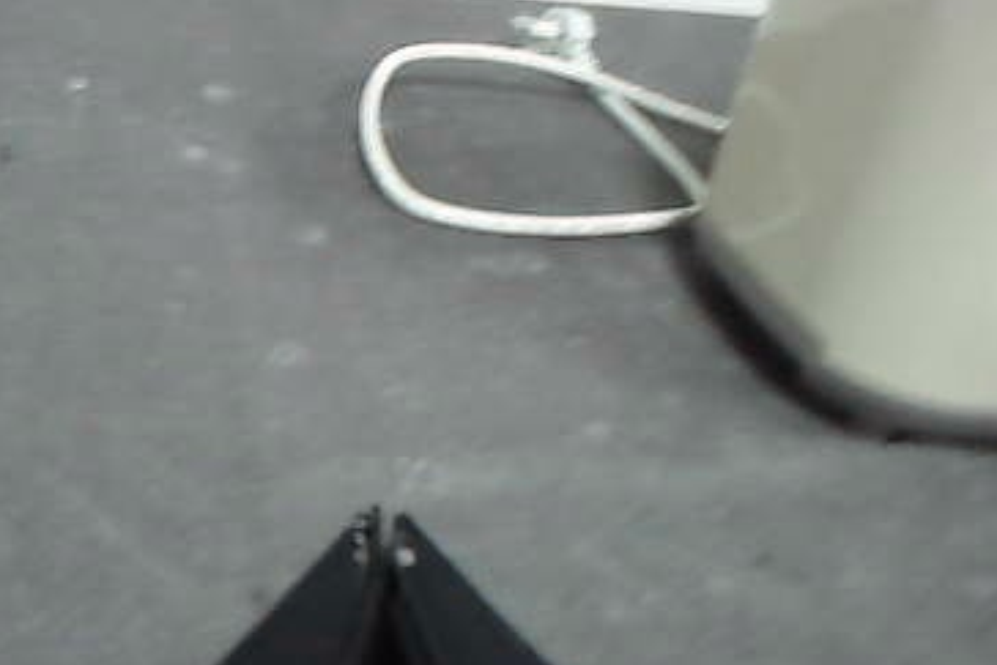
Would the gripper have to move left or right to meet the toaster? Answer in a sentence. It's right for the toaster.
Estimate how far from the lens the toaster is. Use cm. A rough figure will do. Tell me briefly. Roughly 37 cm from the viewpoint.
